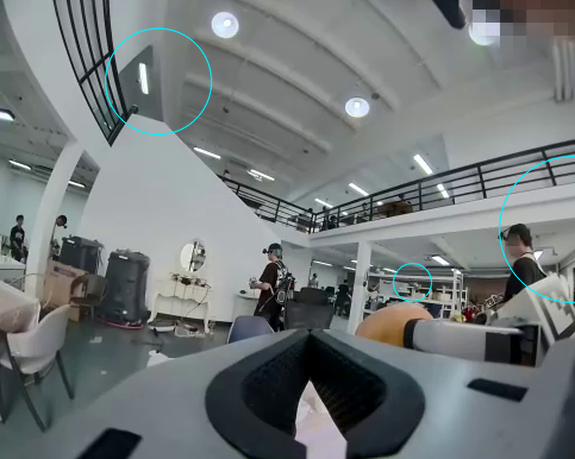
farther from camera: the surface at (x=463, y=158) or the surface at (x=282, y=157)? surface at (x=282, y=157)
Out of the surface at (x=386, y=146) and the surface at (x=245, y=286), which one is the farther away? surface at (x=386, y=146)
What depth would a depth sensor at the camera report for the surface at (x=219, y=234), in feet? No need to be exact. 10
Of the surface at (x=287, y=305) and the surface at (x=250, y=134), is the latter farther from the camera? yes
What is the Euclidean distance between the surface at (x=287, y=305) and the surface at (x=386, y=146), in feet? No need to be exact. 15
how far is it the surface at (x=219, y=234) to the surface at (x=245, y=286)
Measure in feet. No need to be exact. 4
